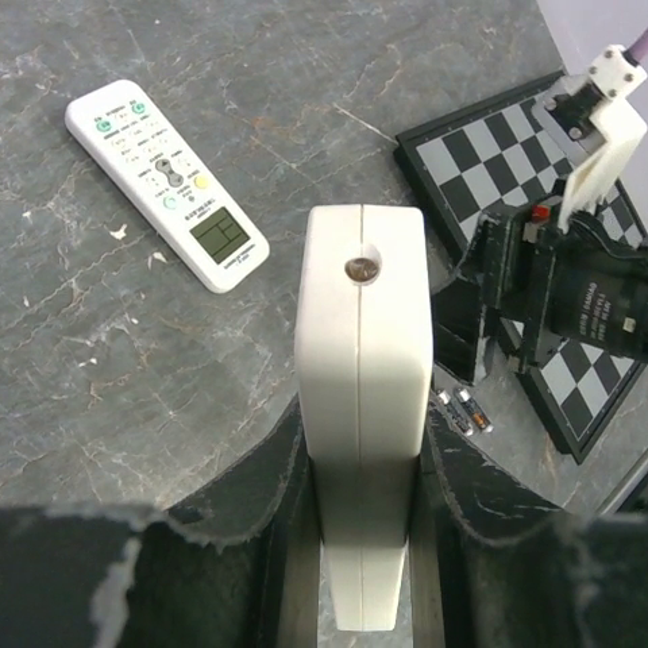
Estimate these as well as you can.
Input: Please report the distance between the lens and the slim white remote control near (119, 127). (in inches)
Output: 13
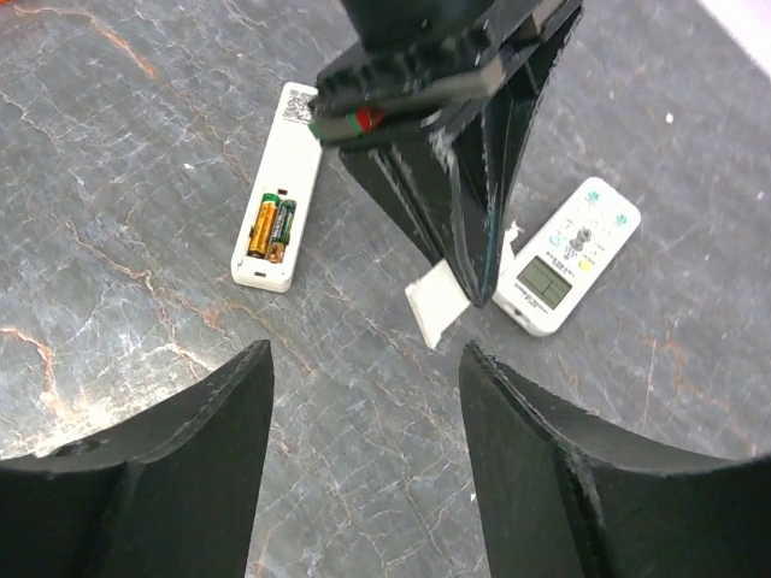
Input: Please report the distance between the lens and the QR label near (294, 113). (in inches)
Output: 14
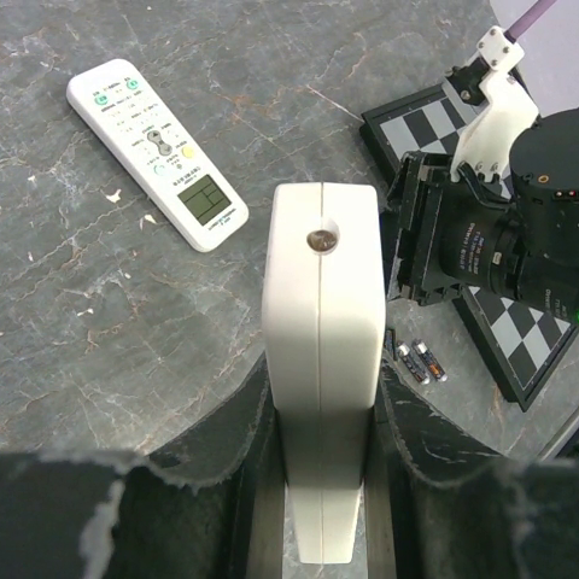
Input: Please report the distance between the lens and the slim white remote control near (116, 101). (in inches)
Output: 13
